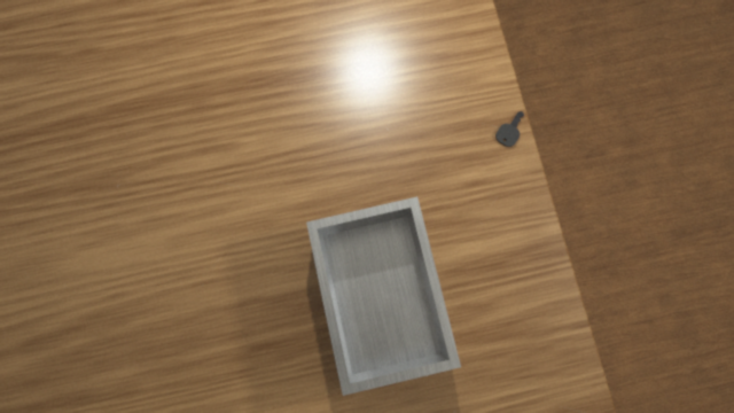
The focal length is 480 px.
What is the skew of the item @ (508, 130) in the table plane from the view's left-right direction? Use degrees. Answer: Around 57°.
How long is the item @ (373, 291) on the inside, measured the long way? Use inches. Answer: Around 5.3 inches.
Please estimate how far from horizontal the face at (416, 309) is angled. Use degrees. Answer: Around 0°.
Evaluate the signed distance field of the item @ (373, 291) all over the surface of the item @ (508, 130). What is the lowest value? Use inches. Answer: Around 4.6 inches.
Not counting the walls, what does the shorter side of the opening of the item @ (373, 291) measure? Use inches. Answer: Around 3.4 inches.
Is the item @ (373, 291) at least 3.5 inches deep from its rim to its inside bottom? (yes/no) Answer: No.
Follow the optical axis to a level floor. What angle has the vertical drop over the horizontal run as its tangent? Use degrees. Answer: Around 79°.
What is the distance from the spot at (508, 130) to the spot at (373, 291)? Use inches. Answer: Around 8.7 inches.
